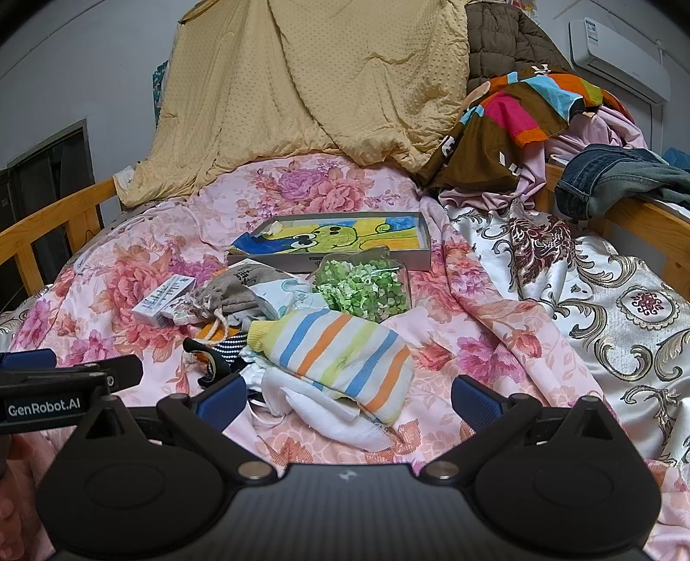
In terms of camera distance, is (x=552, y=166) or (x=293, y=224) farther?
(x=293, y=224)

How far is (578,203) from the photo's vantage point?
390mm

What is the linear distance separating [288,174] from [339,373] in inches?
28.49

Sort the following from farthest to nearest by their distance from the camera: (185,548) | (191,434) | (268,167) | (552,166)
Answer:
(268,167), (552,166), (191,434), (185,548)

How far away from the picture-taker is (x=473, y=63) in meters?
0.682

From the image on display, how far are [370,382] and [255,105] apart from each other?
1.016 metres

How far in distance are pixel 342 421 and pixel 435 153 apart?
2.286ft

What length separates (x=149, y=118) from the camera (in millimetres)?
1111

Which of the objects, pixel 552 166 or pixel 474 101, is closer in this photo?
pixel 552 166

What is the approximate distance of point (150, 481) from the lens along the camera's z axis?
1.68 inches

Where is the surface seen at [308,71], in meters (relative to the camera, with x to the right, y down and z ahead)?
(-0.144, -0.802, 0.909)

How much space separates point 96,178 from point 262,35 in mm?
1140

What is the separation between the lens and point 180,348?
12.89 inches

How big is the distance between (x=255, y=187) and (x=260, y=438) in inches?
29.17

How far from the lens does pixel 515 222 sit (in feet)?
1.586

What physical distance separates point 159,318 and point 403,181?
69.9 centimetres

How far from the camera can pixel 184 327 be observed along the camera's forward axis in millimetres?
394

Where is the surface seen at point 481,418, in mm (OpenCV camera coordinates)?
(49, 44, 107)

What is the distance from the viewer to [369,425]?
24.7cm

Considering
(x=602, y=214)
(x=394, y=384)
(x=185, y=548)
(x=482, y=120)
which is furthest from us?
(x=482, y=120)

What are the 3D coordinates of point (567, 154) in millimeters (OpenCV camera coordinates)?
(464, -312, 512)

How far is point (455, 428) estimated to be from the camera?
0.846 ft
